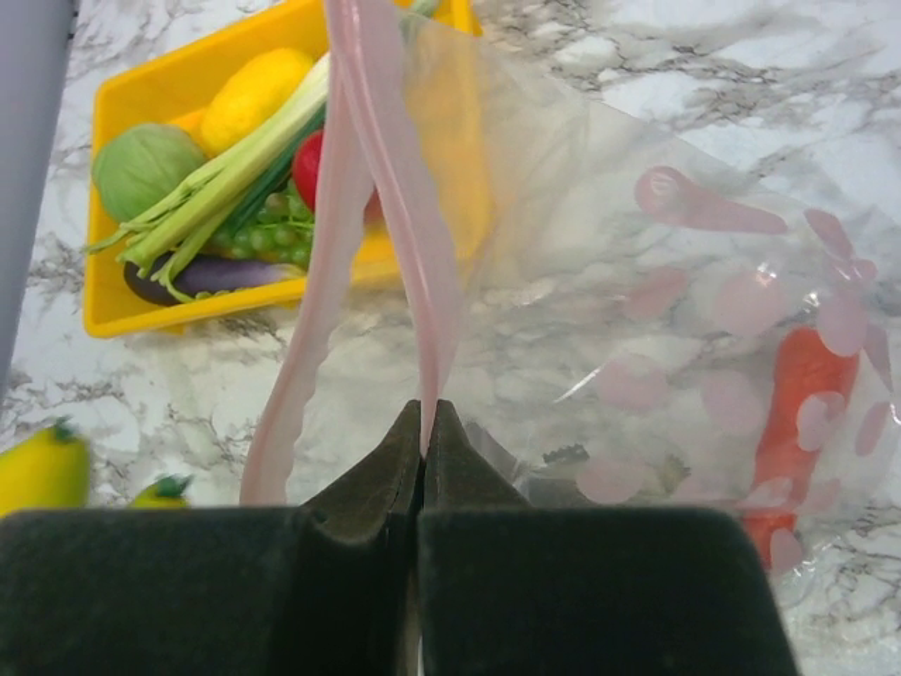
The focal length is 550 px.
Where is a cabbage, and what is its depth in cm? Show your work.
Pixel: (142, 165)
Endpoints: (100, 196), (186, 132)
Span in pixels = √((186 − 100)² + (196 − 132)²) = 107 px
True span ≈ 8.9 cm
Depth = focal length × true span / span in pixels = 550 × 8.9 / 107 = 45.7 cm
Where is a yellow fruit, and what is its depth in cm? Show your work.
Pixel: (255, 92)
Endpoints: (203, 144), (296, 51)
Span in pixels = √((296 − 203)² + (144 − 51)²) = 132 px
True span ≈ 11.3 cm
Depth = focal length × true span / span in pixels = 550 × 11.3 / 132 = 47.1 cm
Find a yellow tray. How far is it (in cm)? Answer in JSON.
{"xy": [171, 90], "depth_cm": 51.4}
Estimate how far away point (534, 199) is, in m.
0.369
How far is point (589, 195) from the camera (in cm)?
36.9
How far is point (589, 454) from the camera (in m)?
0.350
